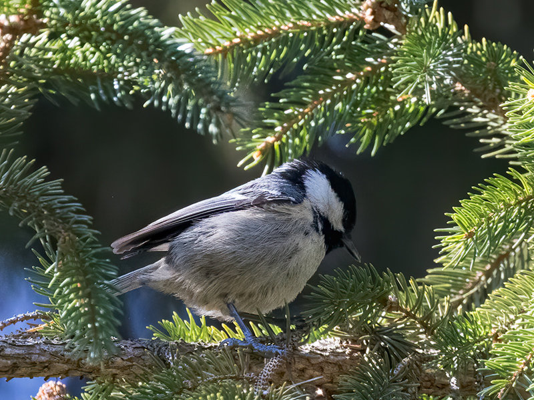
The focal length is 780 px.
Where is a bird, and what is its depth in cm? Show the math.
Pixel: (247, 243)
Opposite edges: (119, 291), (354, 201)
Span in the image = sqrt((354 - 119)^2 + (291 - 201)^2) = 252 px
Real span ≈ 9.0 cm
Distance from the camera = focal length * real span / span in the image = 780 * 9.0 / 252 = 27.9 cm
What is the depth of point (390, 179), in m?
0.372
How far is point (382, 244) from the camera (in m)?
0.377
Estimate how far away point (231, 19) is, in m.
0.235
